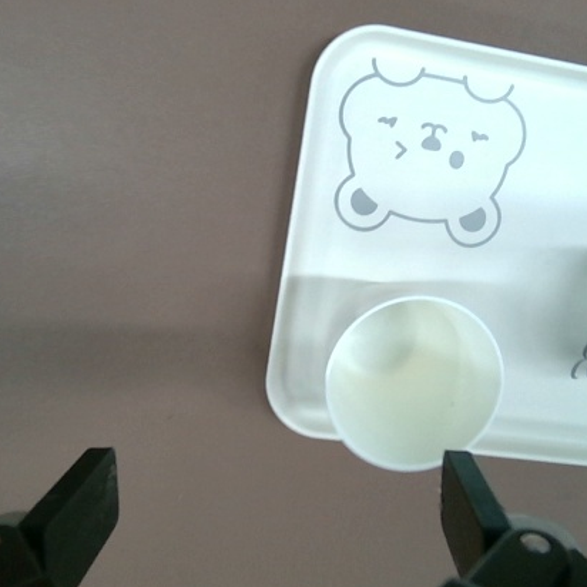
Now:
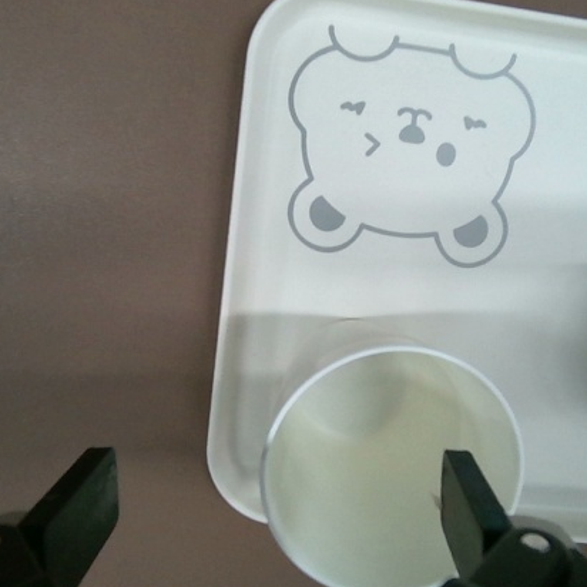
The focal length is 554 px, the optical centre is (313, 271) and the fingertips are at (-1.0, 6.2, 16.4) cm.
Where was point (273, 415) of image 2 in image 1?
[317, 356]
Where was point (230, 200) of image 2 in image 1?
[293, 188]
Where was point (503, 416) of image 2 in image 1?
[493, 359]
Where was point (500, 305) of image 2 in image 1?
[492, 277]
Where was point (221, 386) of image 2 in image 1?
[279, 330]
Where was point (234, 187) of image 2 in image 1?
[297, 178]
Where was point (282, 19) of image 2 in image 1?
[339, 53]
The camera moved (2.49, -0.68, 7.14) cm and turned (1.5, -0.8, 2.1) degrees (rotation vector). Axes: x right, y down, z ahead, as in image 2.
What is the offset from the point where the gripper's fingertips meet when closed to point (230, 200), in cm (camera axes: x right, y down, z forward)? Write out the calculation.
Match in image 1: (293, 188)
Lens distortion: small
With the camera's turn undone = (293, 188) rotated by (-1.5, 0.8, -2.1) degrees = (298, 203)
Shift in x = 298 - 230 = 68 px
Pixels from centre = 298 - 313 = -15 px
Depth = (focal length * move right - pixels from centre * move ahead) / shift = (554 * 2.49 - (-15) * 7.14) / 68 = (1379.46 - (-107.1)) / 68 = 1486.56 / 68 = 21.9 cm
Right of the camera = (x - centre x) * depth / focal length = (230 - 313) * 21.9 / 554 = -3.3 cm
Down from the camera = (y - centre y) * depth / focal length = (200 - 271) * 21.9 / 554 = -2.8 cm
Offset = (right, down, depth) - fingertips = (-3.3, -2.8, 21.9) - (-1.0, 6.2, 16.4) = (-2.3, -9.0, 5.5) cm
If I closed now, would that point be between the fingertips? no
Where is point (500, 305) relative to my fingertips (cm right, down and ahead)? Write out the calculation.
Match in image 1: (492, 277)
Lens distortion: small
With the camera's turn undone = (492, 277) rotated by (-1.5, 0.8, -2.1) degrees = (501, 285)
Shift in y = 285 - 305 = -20 px
Pixels from centre = 285 - 271 = 14 px
Depth = (focal length * move down - pixels from centre * move ahead) / shift = (554 * (-0.68) - 14 * 7.14) / (-20) = (-376.72 - 99.96) / (-20) = -476.68 / (-20) = 23.8 cm
Right of the camera = (x - centre x) * depth / focal length = (500 - 313) * 23.8 / 554 = 8.0 cm
Down from the camera = (y - centre y) * depth / focal length = (305 - 271) * 23.8 / 554 = 1.5 cm
Offset = (right, down, depth) - fingertips = (8.0, 1.5, 23.8) - (-1.0, 6.2, 16.4) = (9.0, -4.7, 7.4) cm
If I closed now, would that point be between the fingertips? no
